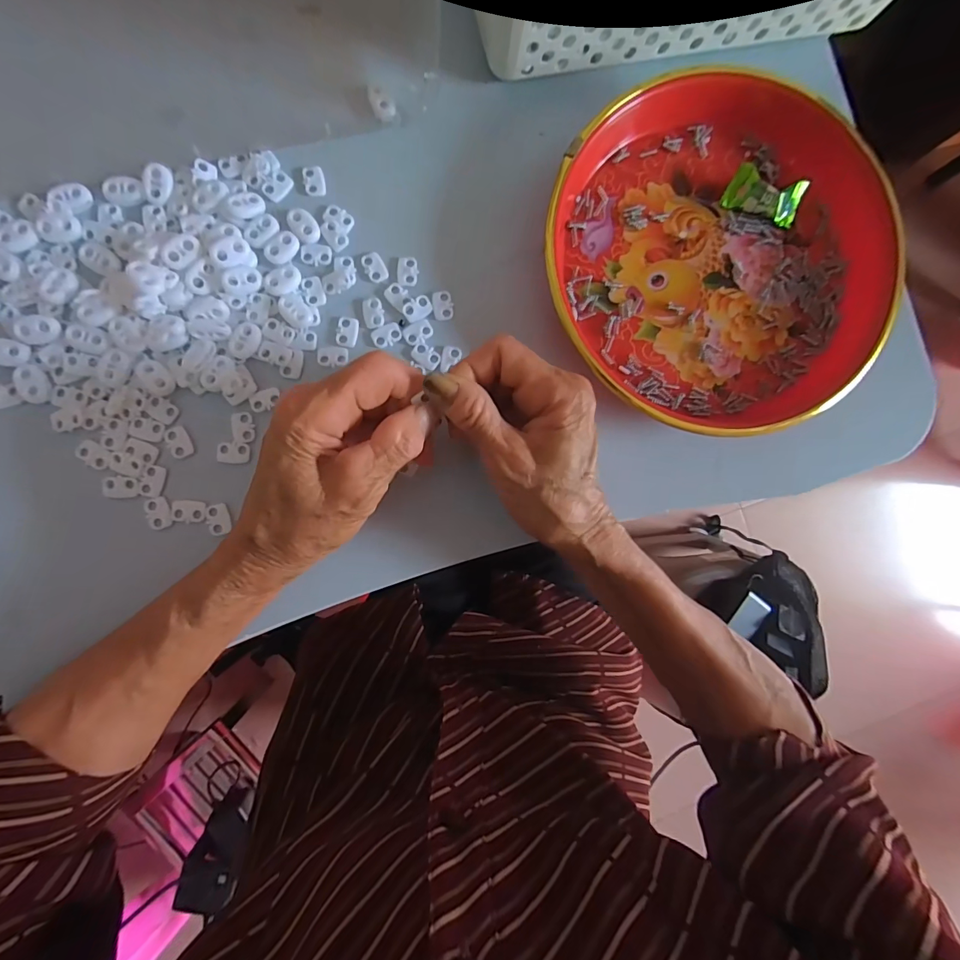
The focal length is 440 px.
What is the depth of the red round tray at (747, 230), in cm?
27.7
